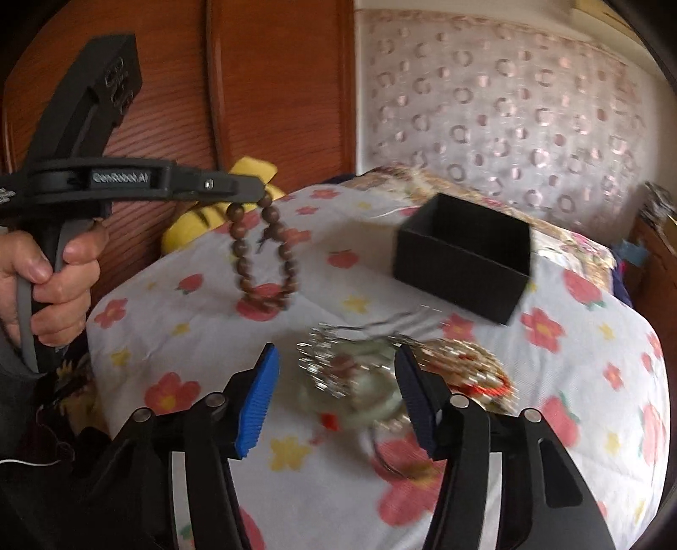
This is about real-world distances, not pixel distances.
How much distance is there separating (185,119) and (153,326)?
729 millimetres

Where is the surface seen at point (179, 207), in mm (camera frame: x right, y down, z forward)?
(-403, -199, 554)

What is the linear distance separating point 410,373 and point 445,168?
2.129 metres

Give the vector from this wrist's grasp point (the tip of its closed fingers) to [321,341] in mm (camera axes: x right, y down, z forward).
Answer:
(-13, 7, 68)

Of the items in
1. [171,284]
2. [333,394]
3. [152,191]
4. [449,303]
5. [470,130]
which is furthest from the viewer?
[470,130]

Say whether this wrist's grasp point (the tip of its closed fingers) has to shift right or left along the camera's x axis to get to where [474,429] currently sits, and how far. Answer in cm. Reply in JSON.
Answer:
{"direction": "right", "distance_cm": 3.9}

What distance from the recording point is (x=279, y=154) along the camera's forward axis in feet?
3.031

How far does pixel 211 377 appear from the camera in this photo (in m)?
0.172

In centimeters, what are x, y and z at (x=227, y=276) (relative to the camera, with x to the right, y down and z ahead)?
(-11.9, -1.0, 26.6)

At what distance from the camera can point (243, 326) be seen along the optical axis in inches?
8.37

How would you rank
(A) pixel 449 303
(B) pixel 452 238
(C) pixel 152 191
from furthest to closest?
(B) pixel 452 238 > (A) pixel 449 303 > (C) pixel 152 191

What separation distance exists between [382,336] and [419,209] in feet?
0.449

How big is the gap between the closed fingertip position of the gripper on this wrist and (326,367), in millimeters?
54

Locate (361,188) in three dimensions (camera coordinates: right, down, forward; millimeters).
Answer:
(107, -424, 1080)

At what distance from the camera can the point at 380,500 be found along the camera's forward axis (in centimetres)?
10.8

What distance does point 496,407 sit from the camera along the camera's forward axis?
13.9 centimetres

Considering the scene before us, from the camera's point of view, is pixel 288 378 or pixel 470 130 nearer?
pixel 288 378

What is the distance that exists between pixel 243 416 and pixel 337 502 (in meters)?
0.097

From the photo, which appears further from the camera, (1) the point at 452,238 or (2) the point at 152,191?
(1) the point at 452,238

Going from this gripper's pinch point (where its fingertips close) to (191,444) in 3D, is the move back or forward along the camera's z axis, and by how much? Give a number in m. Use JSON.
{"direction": "back", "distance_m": 0.079}

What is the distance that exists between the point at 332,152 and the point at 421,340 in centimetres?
120.2

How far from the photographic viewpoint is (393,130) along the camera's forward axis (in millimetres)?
1864

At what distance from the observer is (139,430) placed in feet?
0.165

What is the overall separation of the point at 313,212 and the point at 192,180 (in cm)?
27.7

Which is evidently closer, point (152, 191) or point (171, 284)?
point (152, 191)

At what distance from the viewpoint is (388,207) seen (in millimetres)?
384

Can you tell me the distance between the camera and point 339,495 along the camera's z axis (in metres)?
0.111
